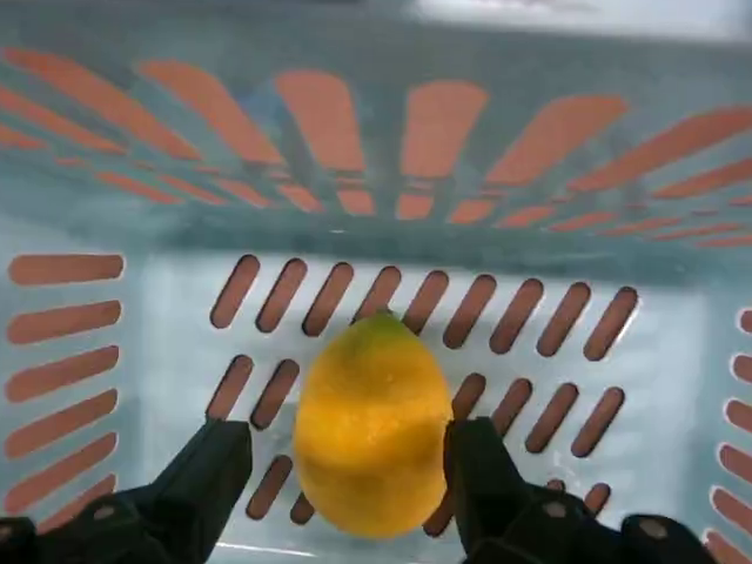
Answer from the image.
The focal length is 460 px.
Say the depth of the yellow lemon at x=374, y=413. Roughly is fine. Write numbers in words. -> Sixteen centimetres.
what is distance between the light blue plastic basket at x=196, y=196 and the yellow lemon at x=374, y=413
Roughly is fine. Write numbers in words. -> Ten centimetres.
